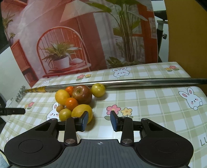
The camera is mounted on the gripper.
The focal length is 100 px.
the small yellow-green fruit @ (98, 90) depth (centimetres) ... 30.7
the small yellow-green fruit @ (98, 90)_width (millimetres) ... 48
